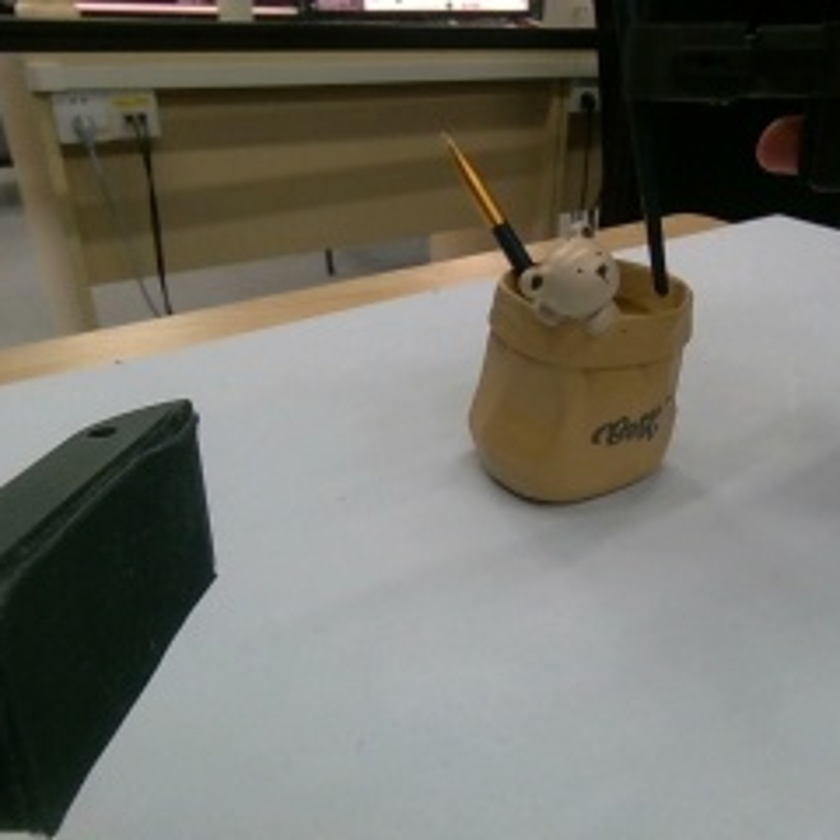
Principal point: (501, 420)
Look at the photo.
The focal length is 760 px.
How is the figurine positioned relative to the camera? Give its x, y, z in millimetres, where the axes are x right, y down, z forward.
22, -43, 250
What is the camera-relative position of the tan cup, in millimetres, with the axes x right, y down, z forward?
27, -10, 274
